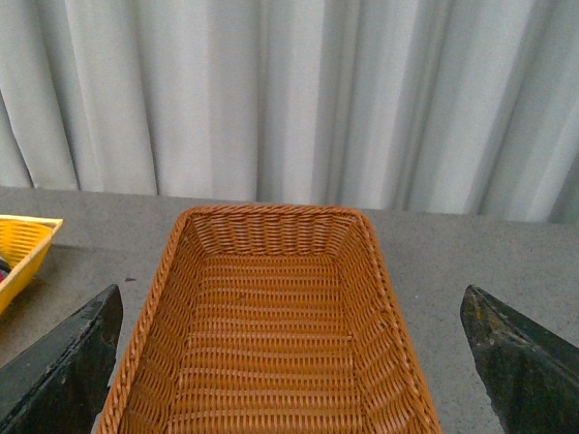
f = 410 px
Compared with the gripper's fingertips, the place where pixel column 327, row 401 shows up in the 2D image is lower.
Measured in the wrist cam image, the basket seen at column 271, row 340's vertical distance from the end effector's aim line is 268 millimetres down.
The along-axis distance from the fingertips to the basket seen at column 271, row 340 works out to 223 millimetres.
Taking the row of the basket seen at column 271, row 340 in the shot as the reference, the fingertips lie above it.
